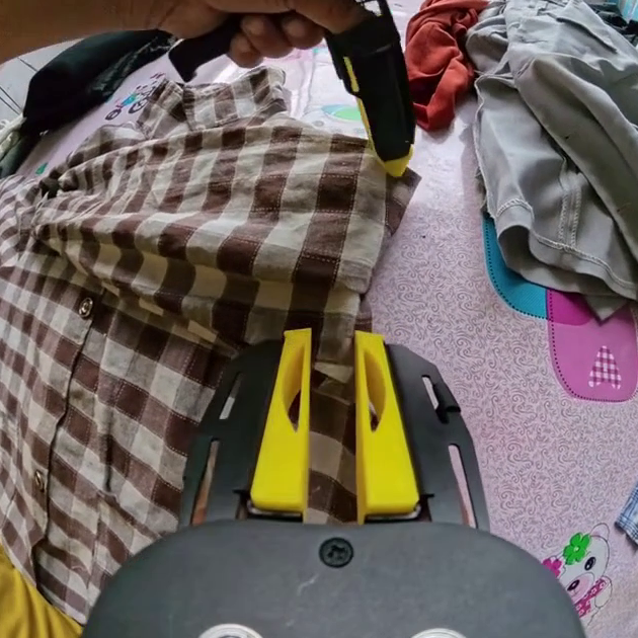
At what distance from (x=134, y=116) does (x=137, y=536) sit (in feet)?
2.040

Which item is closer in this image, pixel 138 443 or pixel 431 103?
pixel 138 443

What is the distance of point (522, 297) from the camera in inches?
7.95

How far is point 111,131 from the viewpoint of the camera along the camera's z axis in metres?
0.298

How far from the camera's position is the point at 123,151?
11.00 inches

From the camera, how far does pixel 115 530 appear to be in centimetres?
16.5

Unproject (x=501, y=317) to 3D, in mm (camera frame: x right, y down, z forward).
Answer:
(147, -2, 199)

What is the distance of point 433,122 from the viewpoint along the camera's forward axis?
26.1cm

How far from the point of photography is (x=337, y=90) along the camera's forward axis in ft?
1.036

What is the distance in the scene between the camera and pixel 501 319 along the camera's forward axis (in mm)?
199

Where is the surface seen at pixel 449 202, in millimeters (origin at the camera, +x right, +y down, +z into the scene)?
(122, -111, 238)

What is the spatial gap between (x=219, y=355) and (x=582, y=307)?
32.2cm

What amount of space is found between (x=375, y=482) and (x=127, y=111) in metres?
0.687

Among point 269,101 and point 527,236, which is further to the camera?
point 269,101

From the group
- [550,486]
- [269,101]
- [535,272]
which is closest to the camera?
[550,486]

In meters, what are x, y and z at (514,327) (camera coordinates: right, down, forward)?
(0.158, 0.006, 0.196)

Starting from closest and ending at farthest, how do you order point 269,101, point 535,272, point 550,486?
point 550,486, point 535,272, point 269,101

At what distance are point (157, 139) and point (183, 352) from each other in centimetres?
28.9

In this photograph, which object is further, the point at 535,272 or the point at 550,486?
the point at 535,272

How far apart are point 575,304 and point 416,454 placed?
248 millimetres

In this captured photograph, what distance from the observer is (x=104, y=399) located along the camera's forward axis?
20.3 cm

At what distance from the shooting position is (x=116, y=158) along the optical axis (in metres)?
0.279

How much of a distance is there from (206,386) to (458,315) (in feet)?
0.663
